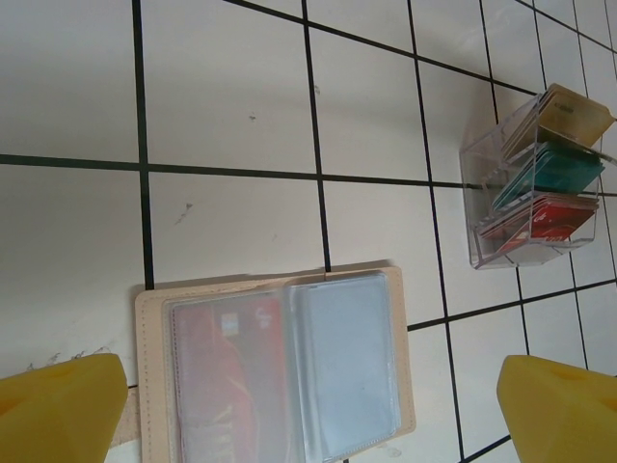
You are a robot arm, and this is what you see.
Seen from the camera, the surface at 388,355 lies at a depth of 23.2 cm.
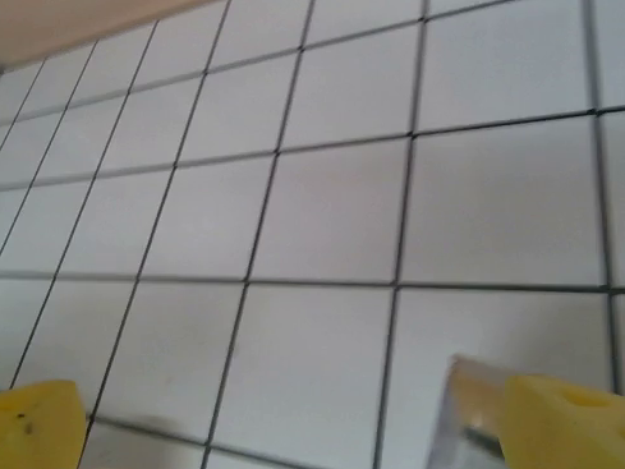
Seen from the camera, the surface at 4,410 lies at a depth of 7.5 cm.
